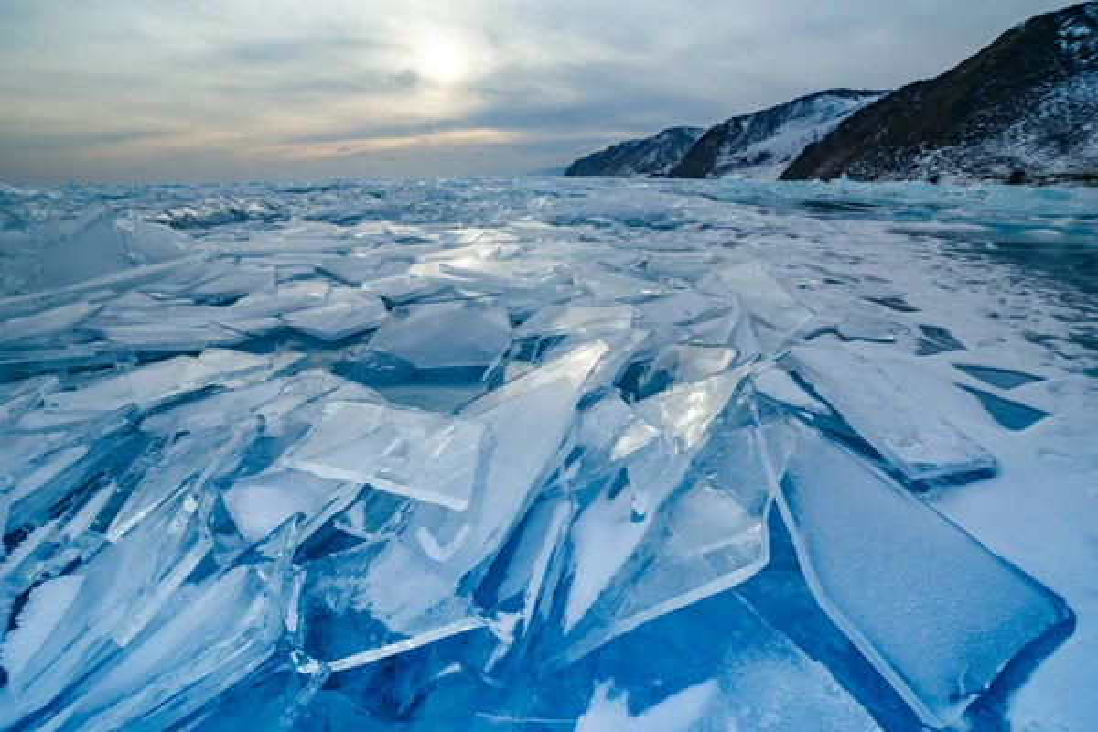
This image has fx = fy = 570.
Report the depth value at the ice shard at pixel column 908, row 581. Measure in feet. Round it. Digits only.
5

